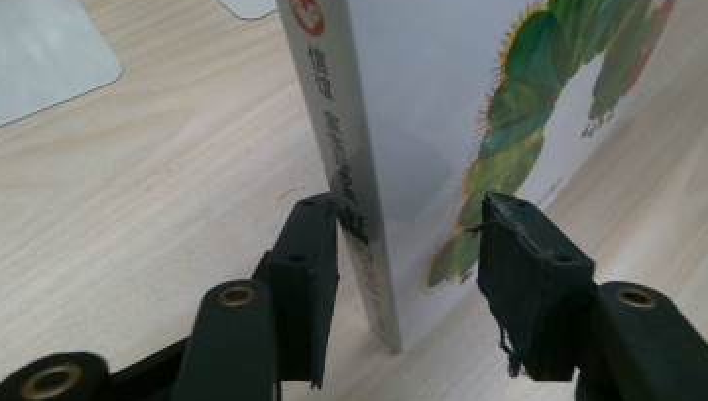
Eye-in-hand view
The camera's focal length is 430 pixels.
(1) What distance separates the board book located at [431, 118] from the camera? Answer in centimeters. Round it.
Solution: 8 cm.
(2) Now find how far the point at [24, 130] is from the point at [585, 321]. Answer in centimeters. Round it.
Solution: 21 cm.
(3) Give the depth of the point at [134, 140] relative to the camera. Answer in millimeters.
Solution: 180 mm.
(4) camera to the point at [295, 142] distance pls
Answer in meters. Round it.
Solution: 0.19 m.
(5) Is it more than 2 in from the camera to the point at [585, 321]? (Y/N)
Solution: Y.
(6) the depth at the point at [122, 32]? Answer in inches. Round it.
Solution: 8 in.
